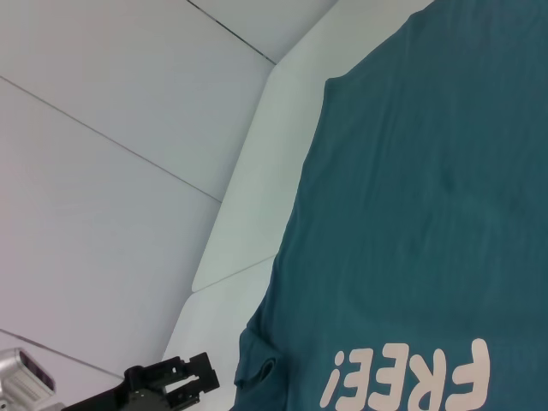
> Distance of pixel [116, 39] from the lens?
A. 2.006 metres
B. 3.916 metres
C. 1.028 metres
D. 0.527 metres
C
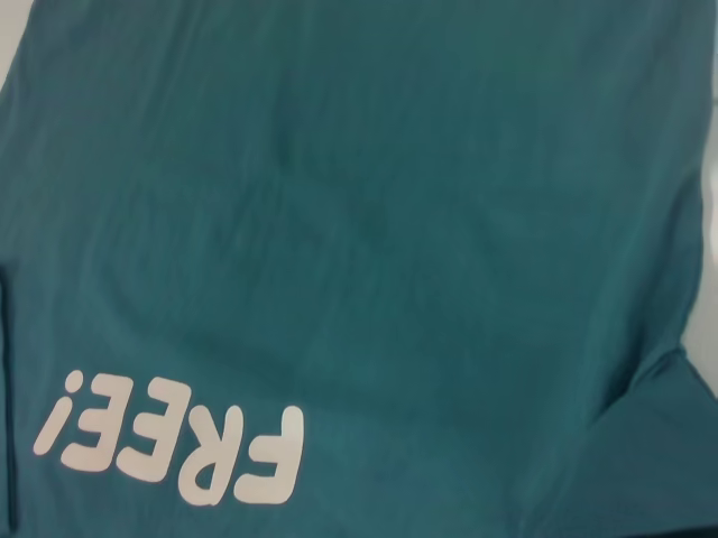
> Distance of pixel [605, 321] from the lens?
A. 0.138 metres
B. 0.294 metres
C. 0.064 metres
B
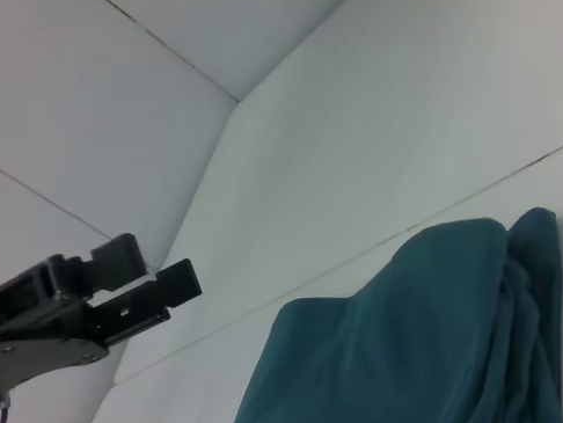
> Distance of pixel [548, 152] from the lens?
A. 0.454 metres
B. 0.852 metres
A
